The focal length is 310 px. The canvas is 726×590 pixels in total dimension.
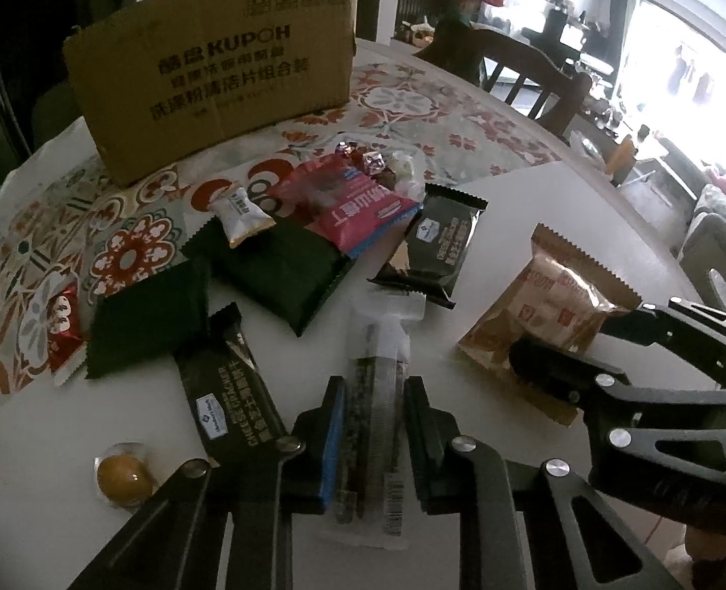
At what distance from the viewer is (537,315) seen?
0.385 feet

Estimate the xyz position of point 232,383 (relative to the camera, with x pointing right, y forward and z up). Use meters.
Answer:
(-0.054, 0.116, -0.035)

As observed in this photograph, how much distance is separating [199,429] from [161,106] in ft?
0.735

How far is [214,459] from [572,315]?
156mm

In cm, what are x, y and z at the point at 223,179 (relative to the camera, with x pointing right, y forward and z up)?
(-10.2, 20.1, 8.5)

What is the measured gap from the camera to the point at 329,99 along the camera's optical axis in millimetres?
251

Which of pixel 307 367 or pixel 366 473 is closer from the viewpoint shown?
pixel 366 473

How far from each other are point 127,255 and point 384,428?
18.8cm

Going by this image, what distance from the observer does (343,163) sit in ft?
0.594

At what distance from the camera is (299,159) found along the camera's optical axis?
0.214 m

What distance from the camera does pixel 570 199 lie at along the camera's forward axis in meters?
0.215

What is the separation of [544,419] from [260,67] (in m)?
0.299

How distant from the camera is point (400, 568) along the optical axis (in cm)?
8.6

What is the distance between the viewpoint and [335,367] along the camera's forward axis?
0.132 m

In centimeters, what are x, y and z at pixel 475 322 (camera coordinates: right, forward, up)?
(5.6, 14.7, -1.3)

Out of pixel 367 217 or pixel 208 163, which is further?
pixel 208 163

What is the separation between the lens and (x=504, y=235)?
182 millimetres

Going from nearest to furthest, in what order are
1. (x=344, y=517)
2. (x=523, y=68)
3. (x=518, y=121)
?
1. (x=344, y=517)
2. (x=518, y=121)
3. (x=523, y=68)

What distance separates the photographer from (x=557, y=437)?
0.380ft

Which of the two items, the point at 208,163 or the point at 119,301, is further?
the point at 208,163

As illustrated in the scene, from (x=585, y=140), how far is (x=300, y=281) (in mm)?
1802

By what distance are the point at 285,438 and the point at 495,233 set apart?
0.167 m

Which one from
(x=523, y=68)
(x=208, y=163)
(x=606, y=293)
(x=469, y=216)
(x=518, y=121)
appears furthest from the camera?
(x=523, y=68)
